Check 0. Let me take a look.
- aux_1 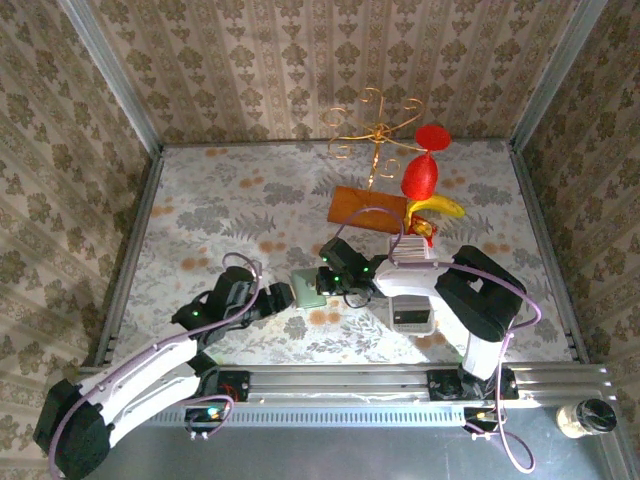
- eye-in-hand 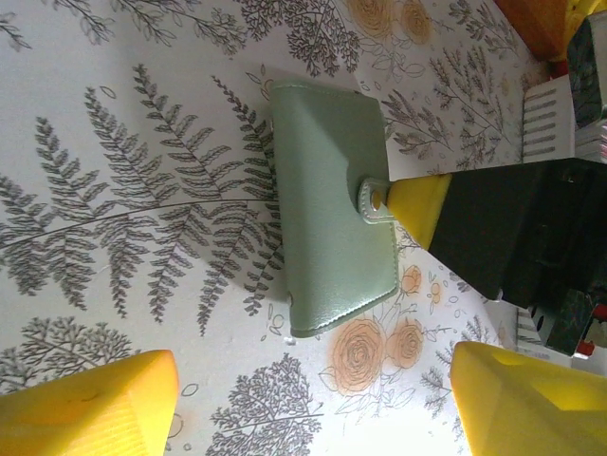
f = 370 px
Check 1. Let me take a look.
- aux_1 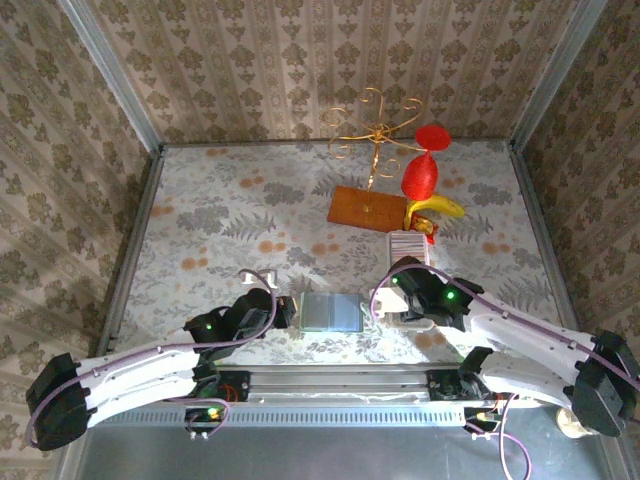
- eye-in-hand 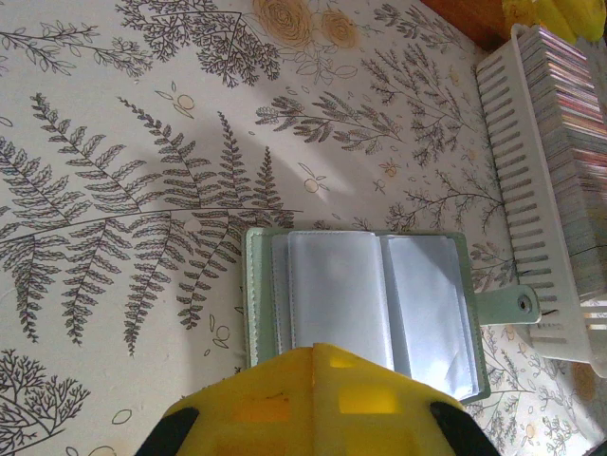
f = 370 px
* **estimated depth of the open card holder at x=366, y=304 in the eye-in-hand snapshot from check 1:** 17.8cm
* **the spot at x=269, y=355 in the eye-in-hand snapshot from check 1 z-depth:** 15.5cm
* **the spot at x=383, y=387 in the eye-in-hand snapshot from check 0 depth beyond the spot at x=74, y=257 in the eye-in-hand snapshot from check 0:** 8.8cm
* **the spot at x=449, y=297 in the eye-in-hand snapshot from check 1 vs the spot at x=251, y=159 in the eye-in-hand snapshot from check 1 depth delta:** 4.1cm
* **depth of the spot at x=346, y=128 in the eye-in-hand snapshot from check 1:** 22.2cm
